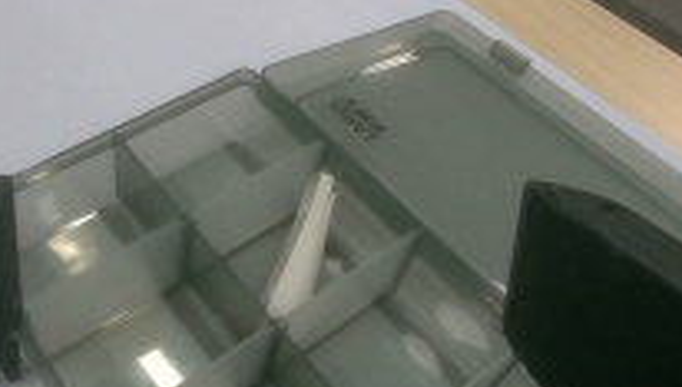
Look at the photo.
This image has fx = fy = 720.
Input: Could you estimate how far the leaning white strip at (299, 249) is from the camera?
Options: 12.2 cm | 26.5 cm
Output: 26.5 cm
Input: Figure out whether the spot at (316, 147) or the spot at (418, 173) is nearer the camera.
Options: the spot at (316, 147) | the spot at (418, 173)
Output: the spot at (316, 147)
Input: Tell me how far it is between the spot at (617, 100) and the spot at (316, 147).
Options: 47.9 cm | 21.3 cm | 32.0 cm | 14.2 cm
Output: 21.3 cm
Input: The spot at (673, 345) or the spot at (4, 11): which one is farther away from the camera?
Options: the spot at (4, 11) | the spot at (673, 345)
Output: the spot at (4, 11)
